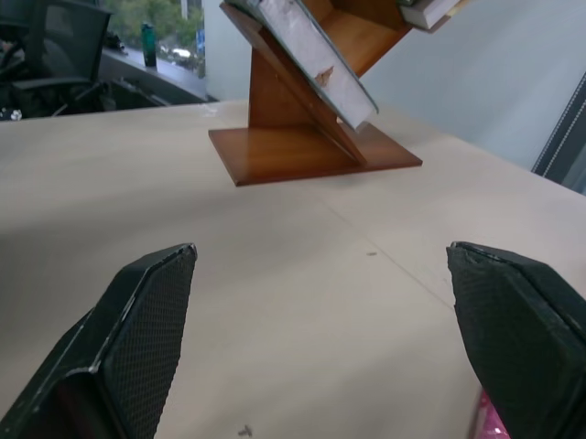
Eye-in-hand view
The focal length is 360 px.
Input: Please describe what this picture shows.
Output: The picture shows a pale tabletop with an angled brown wooden stand holding books, viewed between two dark gripper fingers, with an office chair and a window in the background.
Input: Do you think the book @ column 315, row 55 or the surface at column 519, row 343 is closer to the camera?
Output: Of the book @ column 315, row 55 and the surface at column 519, row 343, nearest the camera position is the surface at column 519, row 343.
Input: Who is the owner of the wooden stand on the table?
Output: The photo does not reveal who owns the wooden stand.
